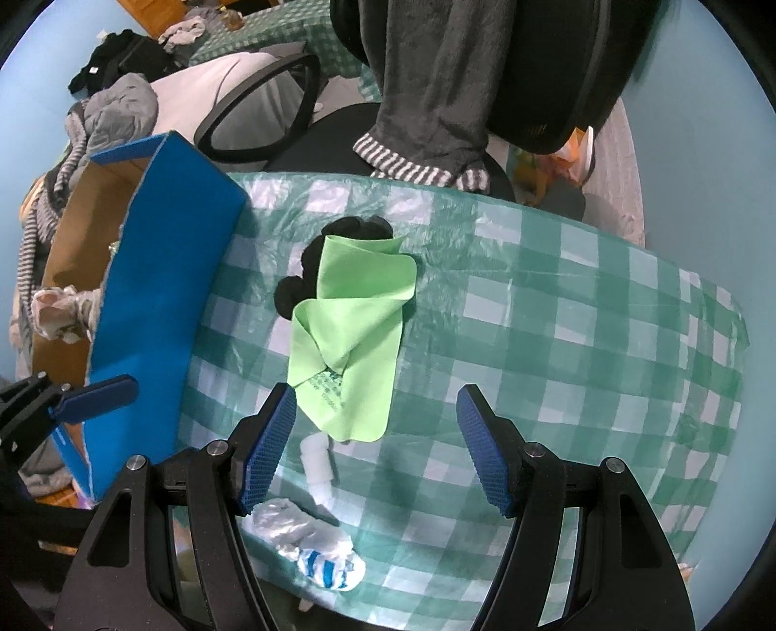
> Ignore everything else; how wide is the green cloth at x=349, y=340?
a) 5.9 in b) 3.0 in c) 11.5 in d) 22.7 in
b) 3.0 in
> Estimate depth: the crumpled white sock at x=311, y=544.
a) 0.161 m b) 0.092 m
a) 0.161 m
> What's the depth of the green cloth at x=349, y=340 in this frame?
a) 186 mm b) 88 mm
a) 186 mm
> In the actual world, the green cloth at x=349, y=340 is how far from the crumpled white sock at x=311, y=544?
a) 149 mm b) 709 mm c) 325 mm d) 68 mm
a) 149 mm
